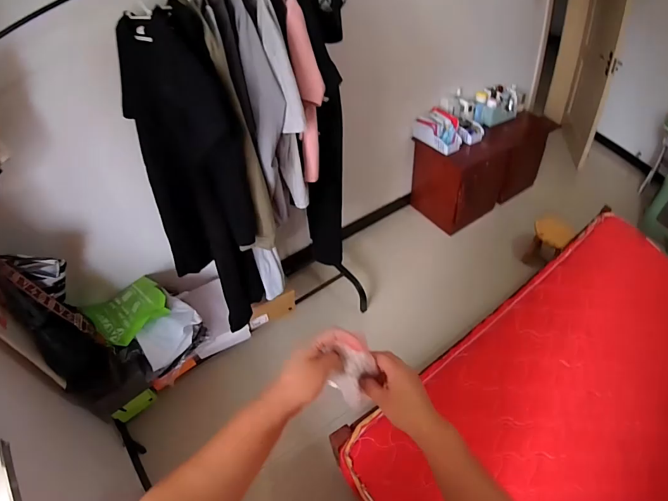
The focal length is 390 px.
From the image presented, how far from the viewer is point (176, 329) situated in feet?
4.320

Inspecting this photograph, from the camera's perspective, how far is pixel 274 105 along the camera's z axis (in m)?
0.867

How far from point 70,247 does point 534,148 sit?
2.648m

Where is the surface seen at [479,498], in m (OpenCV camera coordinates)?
(0.177, 0.298, 0.378)

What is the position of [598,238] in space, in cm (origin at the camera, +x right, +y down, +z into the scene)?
(122.3, -8.9, 150.3)

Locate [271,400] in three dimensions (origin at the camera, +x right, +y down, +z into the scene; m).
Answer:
(-0.069, 0.162, 0.398)

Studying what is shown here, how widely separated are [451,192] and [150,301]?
1505 mm

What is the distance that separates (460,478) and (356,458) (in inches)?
26.09

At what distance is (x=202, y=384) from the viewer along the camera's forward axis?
1555 mm

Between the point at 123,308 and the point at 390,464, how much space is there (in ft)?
3.673

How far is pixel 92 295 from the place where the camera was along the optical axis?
4.387ft

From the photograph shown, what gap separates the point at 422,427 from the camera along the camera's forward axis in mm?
432

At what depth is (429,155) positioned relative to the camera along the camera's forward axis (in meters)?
1.920

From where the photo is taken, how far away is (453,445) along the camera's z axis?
41.6cm

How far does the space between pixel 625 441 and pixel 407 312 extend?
115.6cm

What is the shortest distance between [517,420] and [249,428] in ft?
3.127

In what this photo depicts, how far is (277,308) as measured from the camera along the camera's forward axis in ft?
5.224

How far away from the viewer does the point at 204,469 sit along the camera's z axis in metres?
0.333
